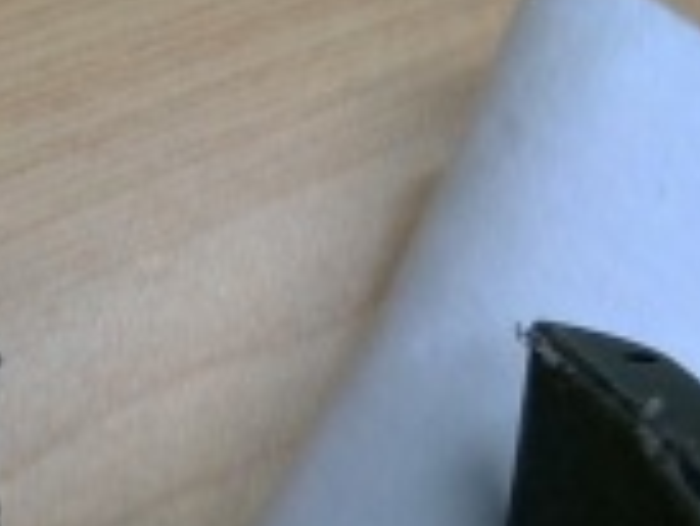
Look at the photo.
The spot at [528, 421] appears at a camera distance of 0.099 m.
Along the camera's viewing axis, the spot at [48, 365] is 0.129 m out.
The spot at [646, 395] lies at roughly 0.087 m from the camera.
